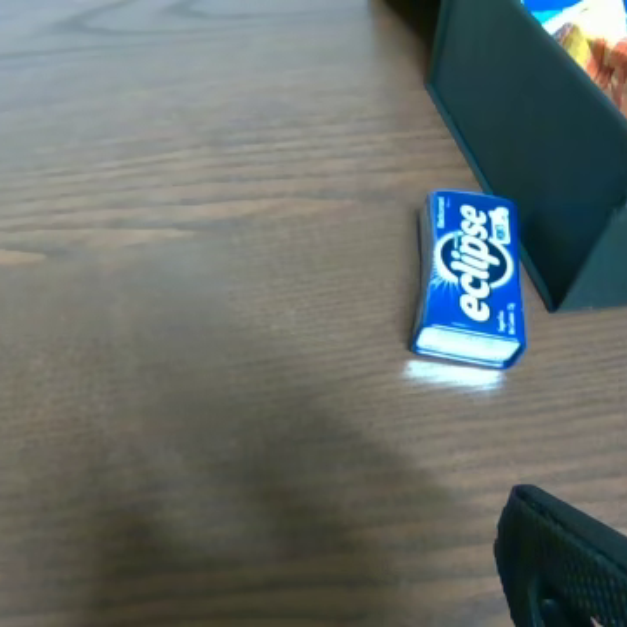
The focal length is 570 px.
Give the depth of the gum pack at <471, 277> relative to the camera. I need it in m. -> 0.222 m from the camera.
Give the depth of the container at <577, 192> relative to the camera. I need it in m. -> 0.212 m from the camera.
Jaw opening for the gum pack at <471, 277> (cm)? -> 3.7 cm or so.
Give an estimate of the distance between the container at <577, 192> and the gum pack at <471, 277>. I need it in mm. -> 49 mm
